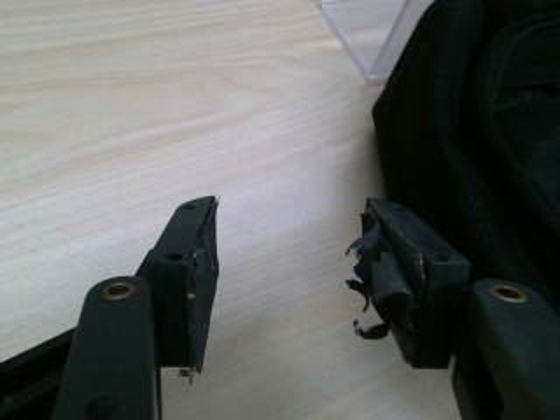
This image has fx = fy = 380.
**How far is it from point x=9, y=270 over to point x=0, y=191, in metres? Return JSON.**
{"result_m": 0.033}

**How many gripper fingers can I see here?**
There are two gripper fingers.

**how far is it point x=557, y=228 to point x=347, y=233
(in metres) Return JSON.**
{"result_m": 0.071}

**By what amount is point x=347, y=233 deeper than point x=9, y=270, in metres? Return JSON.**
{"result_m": 0.032}

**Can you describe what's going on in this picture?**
A black two-fingered gripper is held open over a pale wood-grain surface, with nothing between its fingers. The dark padding on the right finger is torn and peeling. A black fabric item sits on the right, and part of a clear plastic object shows at the top.

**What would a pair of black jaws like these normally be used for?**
They are used for grasping and holding objects.

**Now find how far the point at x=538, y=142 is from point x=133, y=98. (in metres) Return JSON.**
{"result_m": 0.162}

